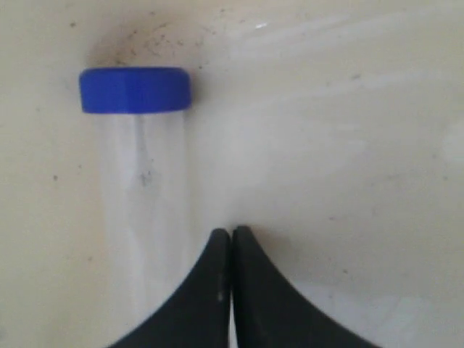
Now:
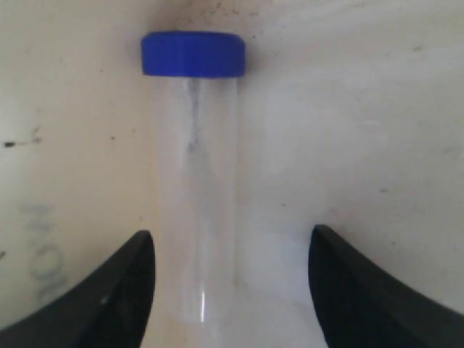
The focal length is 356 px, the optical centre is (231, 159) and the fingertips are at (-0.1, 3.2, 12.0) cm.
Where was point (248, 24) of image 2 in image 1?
[194, 54]
